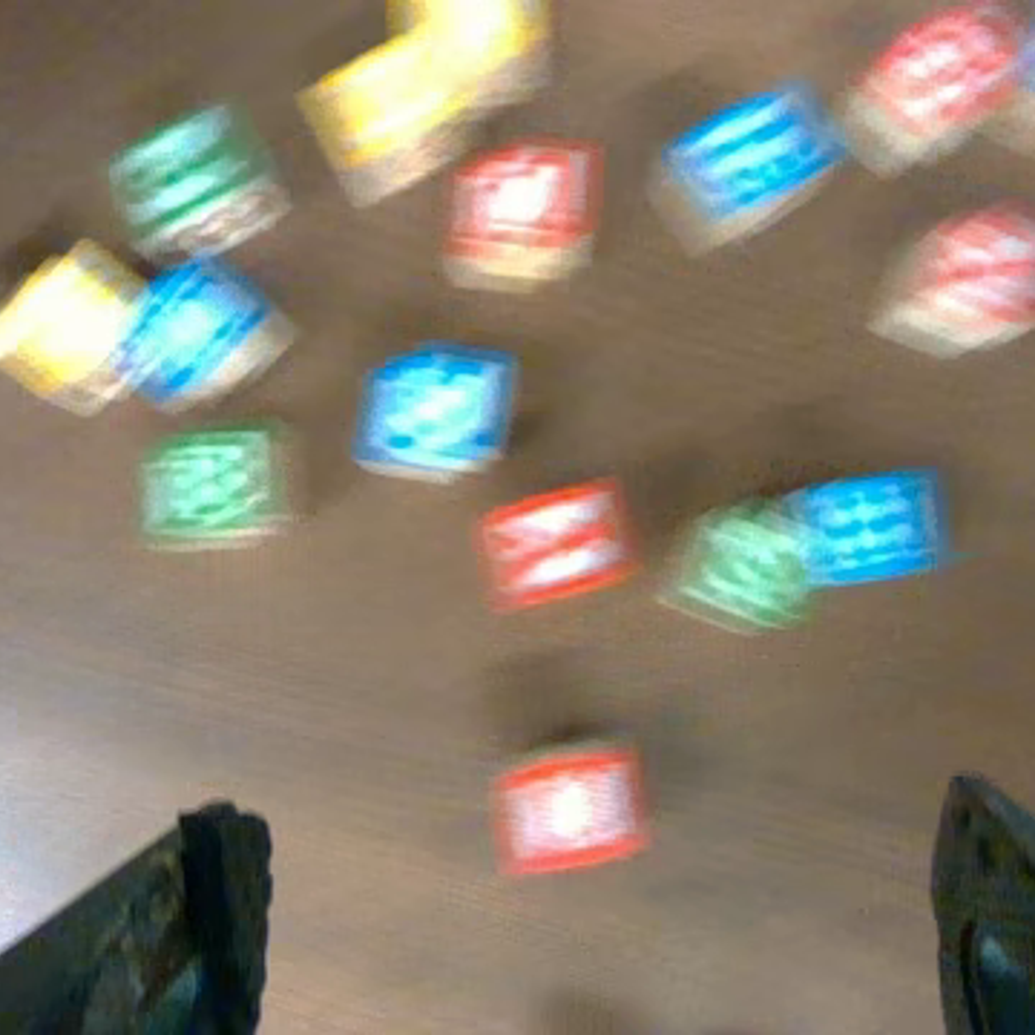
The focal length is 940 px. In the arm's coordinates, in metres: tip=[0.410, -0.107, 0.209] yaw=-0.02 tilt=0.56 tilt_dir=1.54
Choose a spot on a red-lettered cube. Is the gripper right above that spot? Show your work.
Red-lettered cube: pixel (564, 794)
Spot straight below the gripper: (562, 689)
Offset right in the picture ~ 0.001 m
Offset up in the picture ~ -0.029 m
Picture right, in the arm's axes = (cos(yaw), sin(yaw)) = (cos(-0.02), sin(-0.02)) = (1.000, -0.020)
Picture up, in the arm's axes = (-sin(yaw), cos(yaw)) = (0.020, 1.000)
Move = offset right * picture right + offset up * picture up = 0.001 * (1.000, -0.020) + (-0.029) * (0.020, 1.000) = (0.000, -0.029) m
Target = tip + move = (0.410, -0.107) + (0.000, -0.029) = (0.410, -0.136) m
Length of the move = sqrt(0.000**2 + (-0.029)**2) = 0.029 m
Lined up (within 0.02 m)? 0.029 >= 0.02, so no
